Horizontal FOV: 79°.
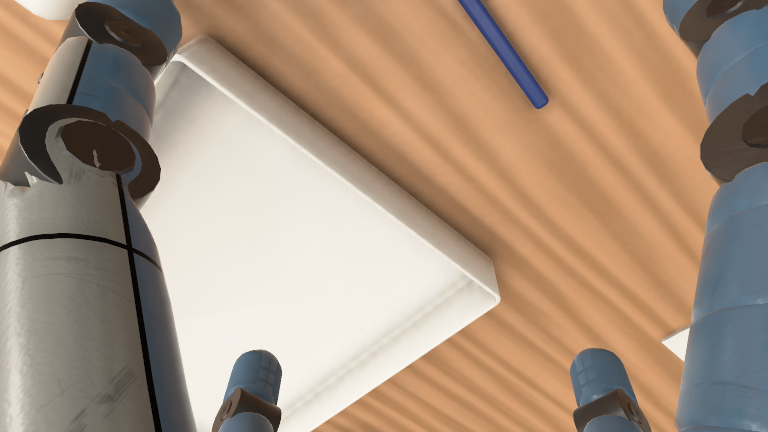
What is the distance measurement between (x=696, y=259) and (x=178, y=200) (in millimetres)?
483

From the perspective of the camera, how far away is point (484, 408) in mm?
586

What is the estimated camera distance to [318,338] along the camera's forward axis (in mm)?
520

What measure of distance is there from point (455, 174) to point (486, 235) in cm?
7.2

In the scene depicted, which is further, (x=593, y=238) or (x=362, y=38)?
(x=593, y=238)

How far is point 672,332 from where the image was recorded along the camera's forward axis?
0.50 m

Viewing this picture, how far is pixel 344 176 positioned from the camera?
34.8 centimetres

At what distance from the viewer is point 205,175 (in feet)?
1.34

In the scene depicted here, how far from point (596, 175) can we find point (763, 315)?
1.251 ft

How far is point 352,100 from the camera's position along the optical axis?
1.211 feet

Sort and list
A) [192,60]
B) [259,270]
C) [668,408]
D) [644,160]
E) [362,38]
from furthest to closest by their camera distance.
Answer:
[668,408], [259,270], [644,160], [362,38], [192,60]

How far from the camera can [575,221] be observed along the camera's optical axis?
16.65 inches

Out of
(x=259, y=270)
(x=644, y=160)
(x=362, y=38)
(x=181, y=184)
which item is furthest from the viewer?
(x=259, y=270)

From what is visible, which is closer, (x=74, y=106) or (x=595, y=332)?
(x=74, y=106)

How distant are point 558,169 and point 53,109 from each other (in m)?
0.38

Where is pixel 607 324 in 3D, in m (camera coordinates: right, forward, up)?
(0.236, 0.494, -0.114)

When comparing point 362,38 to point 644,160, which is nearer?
point 362,38

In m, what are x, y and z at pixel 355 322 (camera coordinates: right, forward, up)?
(-0.031, 0.503, -0.114)

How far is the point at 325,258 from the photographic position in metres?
0.46

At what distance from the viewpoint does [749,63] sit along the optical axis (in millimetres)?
66

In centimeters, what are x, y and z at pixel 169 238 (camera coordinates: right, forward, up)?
(-20.6, 45.0, -2.2)

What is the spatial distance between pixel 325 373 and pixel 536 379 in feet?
0.81

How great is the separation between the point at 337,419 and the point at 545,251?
14.17 inches
